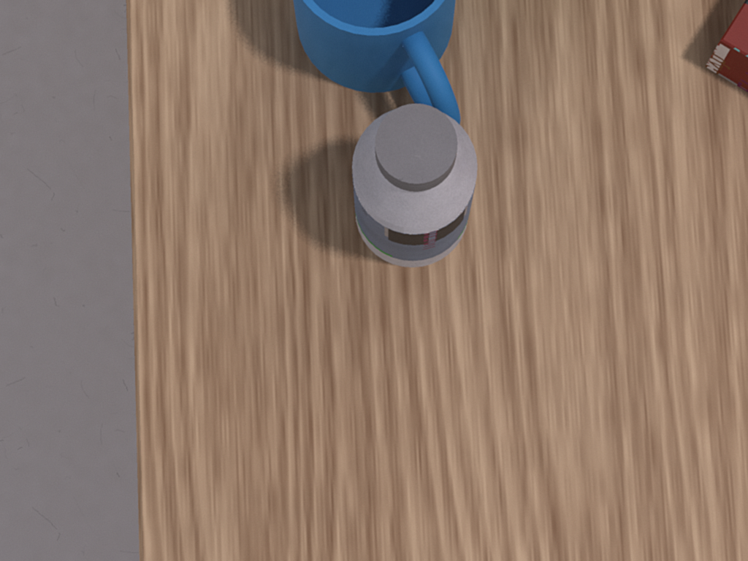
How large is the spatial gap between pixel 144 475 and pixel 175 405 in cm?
3.2

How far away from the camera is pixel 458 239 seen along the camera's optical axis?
2.644ft

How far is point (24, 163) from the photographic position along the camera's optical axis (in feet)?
5.268

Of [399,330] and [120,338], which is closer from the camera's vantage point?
[399,330]

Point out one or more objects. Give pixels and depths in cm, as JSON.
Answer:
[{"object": "bottle", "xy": [413, 185], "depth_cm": 70.5}]

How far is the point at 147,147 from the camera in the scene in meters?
0.826

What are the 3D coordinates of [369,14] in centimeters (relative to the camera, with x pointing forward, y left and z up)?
(83.2, 0.2, 11.4)

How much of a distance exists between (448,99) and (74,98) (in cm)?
90.1

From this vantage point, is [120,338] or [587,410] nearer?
[587,410]

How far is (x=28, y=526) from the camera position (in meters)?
1.553

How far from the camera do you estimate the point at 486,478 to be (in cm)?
80.1

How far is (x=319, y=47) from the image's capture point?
2.608ft

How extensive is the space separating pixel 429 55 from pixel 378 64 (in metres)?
0.037

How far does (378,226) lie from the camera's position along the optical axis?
0.754 m

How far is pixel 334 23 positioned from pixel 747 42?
0.567ft

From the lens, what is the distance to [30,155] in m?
1.607

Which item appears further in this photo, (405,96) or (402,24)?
(405,96)

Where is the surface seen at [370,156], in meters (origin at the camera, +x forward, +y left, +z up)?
(0.726, 0.001, 0.046)
